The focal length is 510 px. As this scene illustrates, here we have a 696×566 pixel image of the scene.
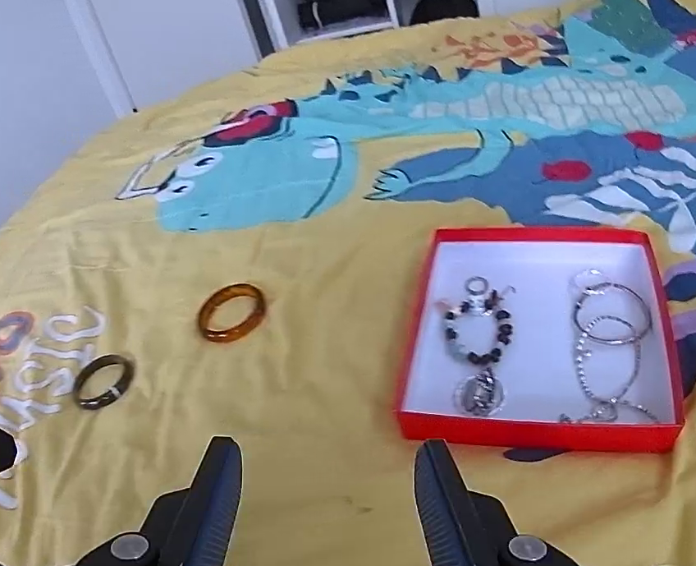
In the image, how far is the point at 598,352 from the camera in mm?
370

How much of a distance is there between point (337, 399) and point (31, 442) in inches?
12.76

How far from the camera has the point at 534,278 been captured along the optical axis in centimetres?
44.5

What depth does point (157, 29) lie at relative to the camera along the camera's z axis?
6.669 ft

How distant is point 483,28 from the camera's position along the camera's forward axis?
1.104 meters

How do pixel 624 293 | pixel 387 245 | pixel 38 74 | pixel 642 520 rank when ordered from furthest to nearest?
pixel 38 74, pixel 387 245, pixel 624 293, pixel 642 520

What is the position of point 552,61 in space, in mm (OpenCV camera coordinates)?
(388, -424, 840)

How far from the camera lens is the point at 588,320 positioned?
15.57 inches

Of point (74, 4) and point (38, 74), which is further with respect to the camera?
point (74, 4)

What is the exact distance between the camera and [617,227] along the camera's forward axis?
0.452 metres

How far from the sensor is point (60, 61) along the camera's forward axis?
6.555ft

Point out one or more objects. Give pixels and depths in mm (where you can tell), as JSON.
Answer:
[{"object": "red box", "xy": [538, 430], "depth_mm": 306}, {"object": "dark beaded bracelet", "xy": [507, 329]}, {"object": "amber bangle", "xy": [226, 332]}, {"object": "dark brown bangle", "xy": [91, 399]}, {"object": "chain", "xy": [583, 369]}, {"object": "round silver pendant", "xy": [481, 395], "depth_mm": 370}]

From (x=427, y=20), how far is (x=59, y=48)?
171.2 cm

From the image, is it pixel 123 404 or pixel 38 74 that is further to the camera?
pixel 38 74

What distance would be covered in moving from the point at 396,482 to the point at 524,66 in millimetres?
806

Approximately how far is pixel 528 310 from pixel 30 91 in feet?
7.489

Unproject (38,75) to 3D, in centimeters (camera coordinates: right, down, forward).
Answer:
(-139.4, -98.6, 186.9)

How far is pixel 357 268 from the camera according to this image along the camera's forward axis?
51.8 centimetres
